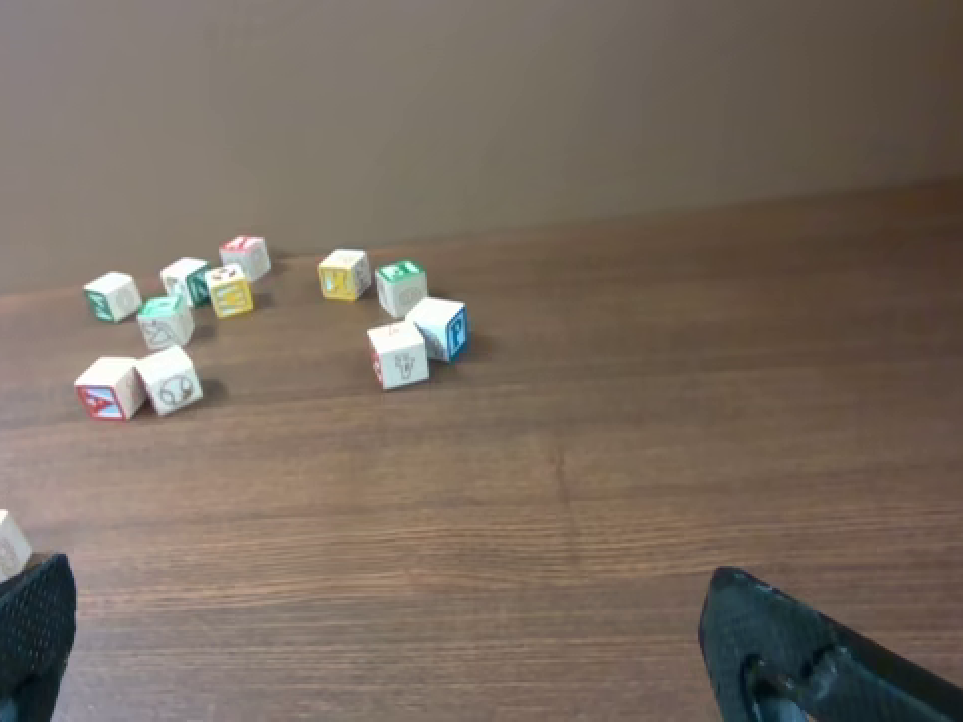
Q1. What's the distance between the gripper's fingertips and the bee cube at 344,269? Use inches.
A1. 16.9 in

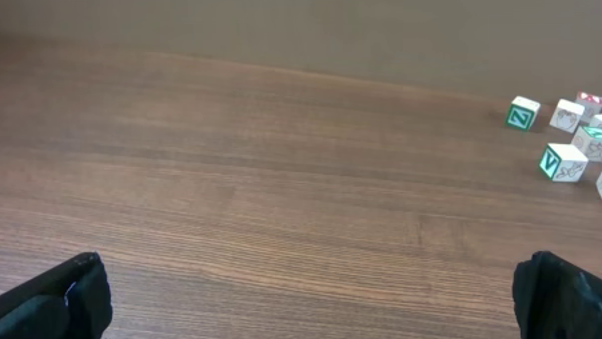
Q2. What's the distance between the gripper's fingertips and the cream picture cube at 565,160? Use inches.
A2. 16.7 in

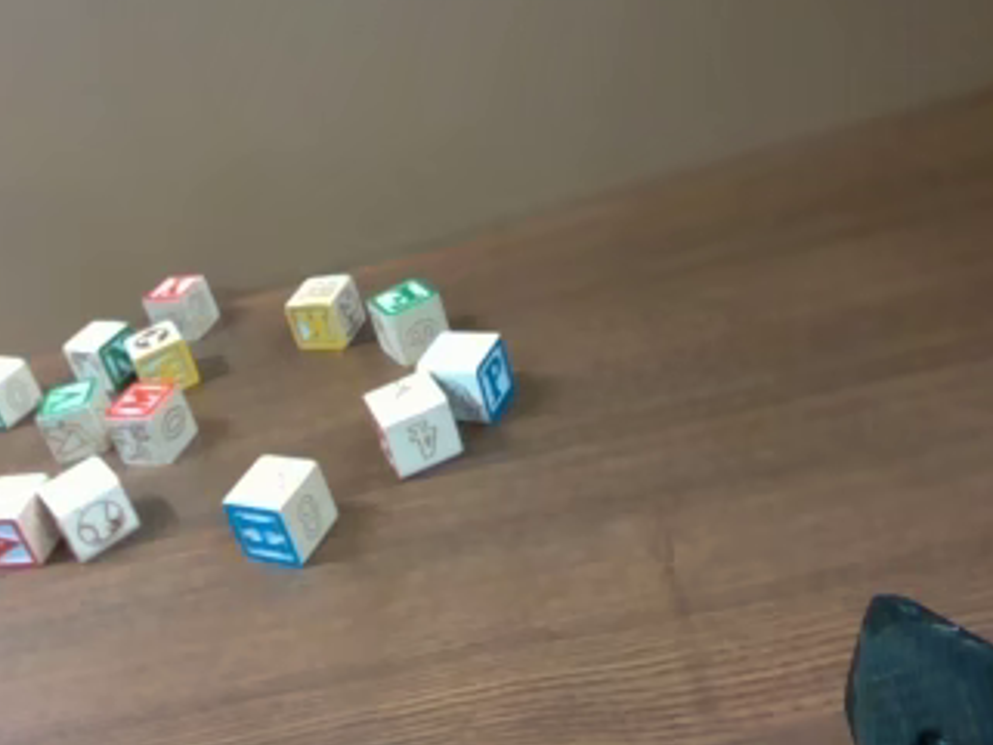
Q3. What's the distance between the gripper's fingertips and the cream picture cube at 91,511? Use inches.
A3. 14.5 in

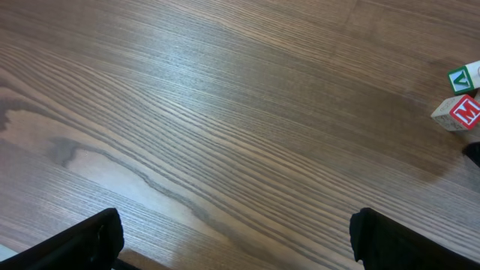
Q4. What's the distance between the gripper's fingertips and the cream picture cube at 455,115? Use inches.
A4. 12.2 in

